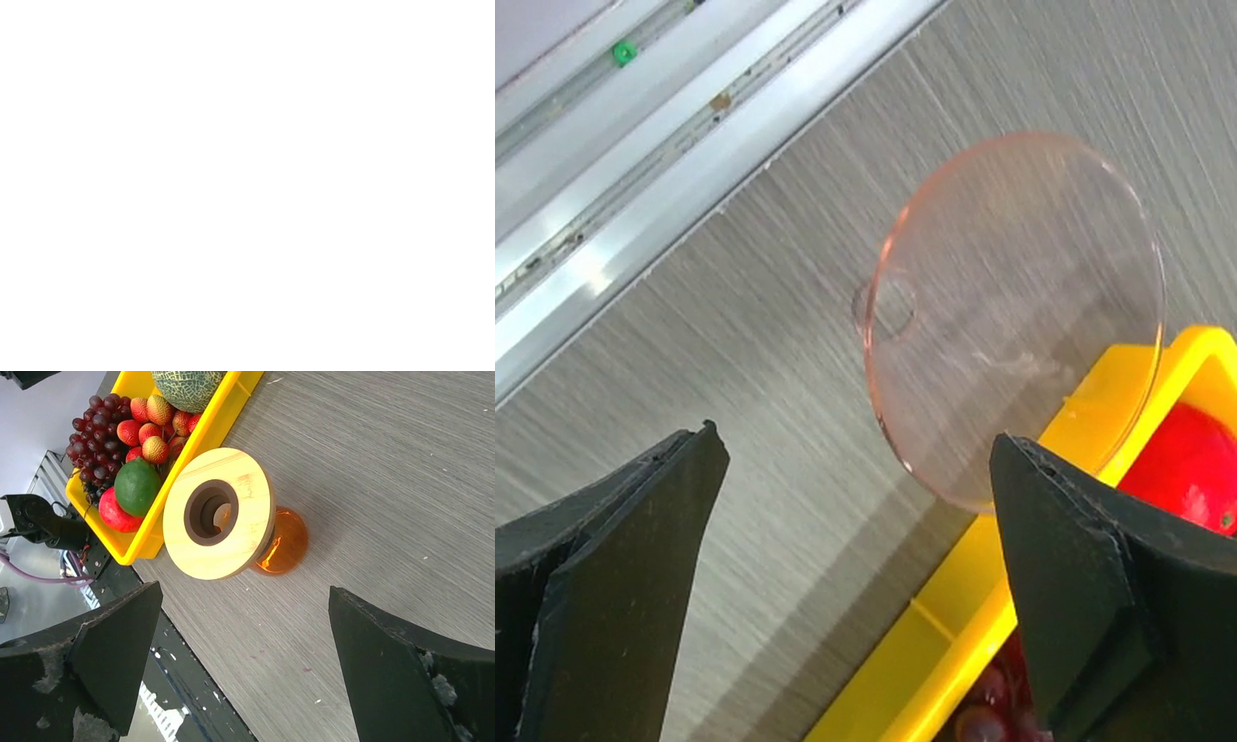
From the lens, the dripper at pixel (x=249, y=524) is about 25 centimetres away.
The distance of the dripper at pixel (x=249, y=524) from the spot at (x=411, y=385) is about 25 centimetres.
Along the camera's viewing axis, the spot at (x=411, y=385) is 33 centimetres out.
